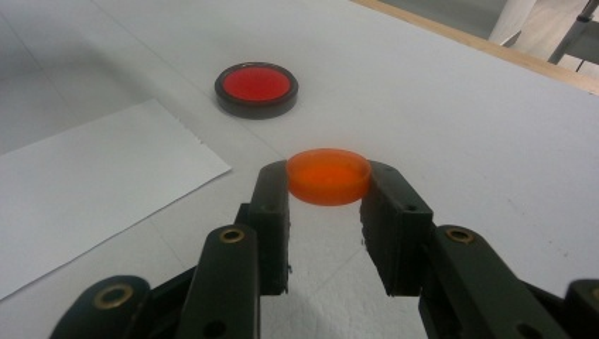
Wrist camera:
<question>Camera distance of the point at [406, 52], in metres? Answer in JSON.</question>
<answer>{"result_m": 0.339}</answer>
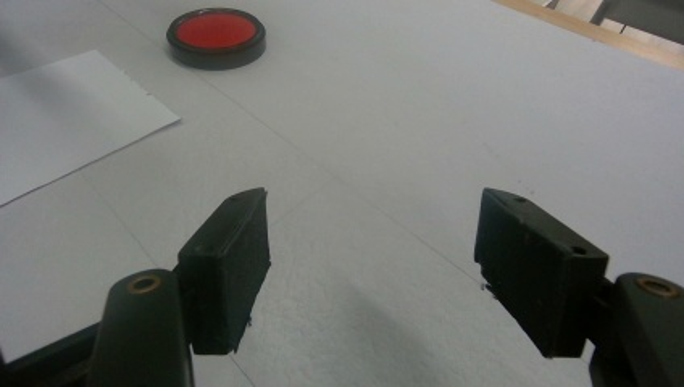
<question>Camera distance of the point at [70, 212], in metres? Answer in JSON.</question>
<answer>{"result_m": 0.160}</answer>
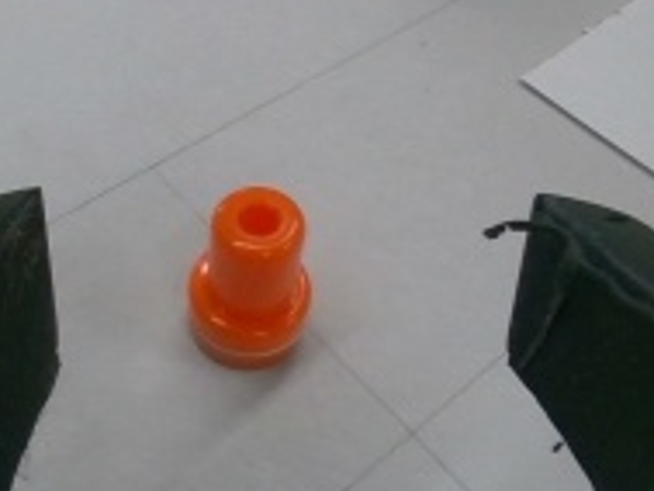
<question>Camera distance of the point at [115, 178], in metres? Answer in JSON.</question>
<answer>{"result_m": 0.180}</answer>
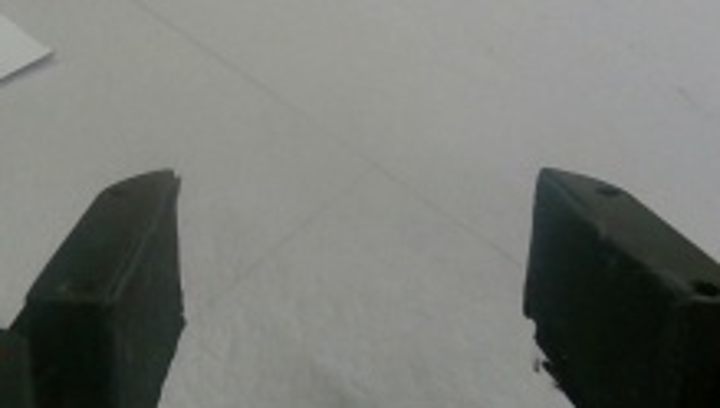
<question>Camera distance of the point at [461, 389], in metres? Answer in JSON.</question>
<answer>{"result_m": 0.148}</answer>
